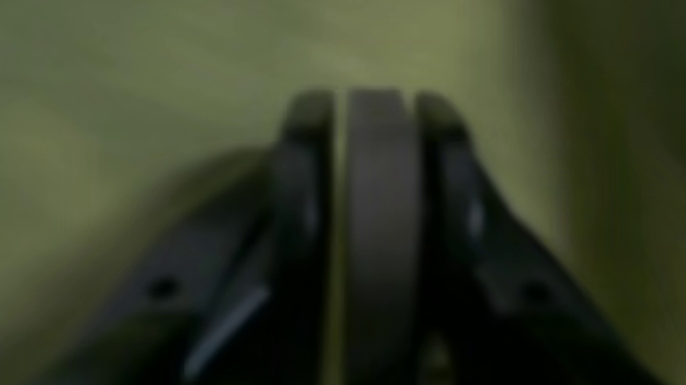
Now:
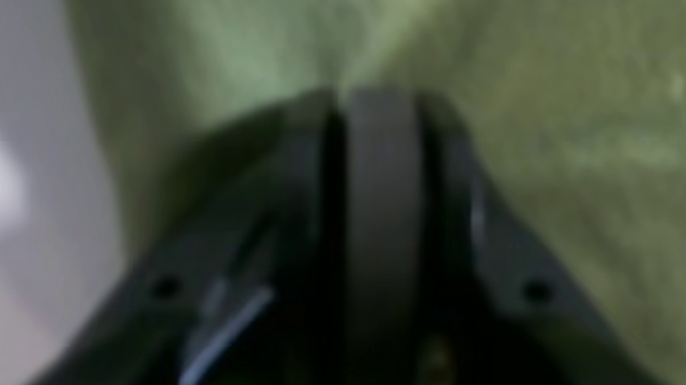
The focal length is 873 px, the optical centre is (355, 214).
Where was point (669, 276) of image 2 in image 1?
out of view
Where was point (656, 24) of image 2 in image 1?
out of view
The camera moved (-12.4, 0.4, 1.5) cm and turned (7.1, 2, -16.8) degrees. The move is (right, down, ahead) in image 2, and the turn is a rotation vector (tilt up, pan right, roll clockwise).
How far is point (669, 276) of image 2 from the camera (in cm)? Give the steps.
In image 1: out of view, so can't triangulate
Depth by eye ≈ 13.4 cm
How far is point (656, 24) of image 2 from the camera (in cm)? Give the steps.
In image 1: out of view, so can't triangulate
Depth by eye ≈ 14.0 cm
